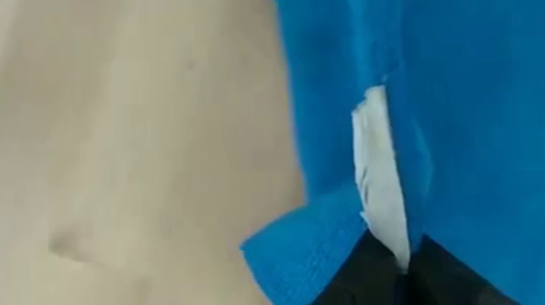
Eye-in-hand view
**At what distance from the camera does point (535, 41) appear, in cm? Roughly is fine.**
The depth is 19 centimeters.

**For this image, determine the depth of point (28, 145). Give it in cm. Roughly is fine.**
Point (28, 145) sits about 22 centimeters away.

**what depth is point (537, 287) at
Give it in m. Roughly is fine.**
Approximately 0.18 meters.

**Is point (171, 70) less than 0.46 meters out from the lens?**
yes

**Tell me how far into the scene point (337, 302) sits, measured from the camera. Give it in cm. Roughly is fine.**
7 centimeters or so.

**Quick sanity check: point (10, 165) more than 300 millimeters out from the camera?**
no

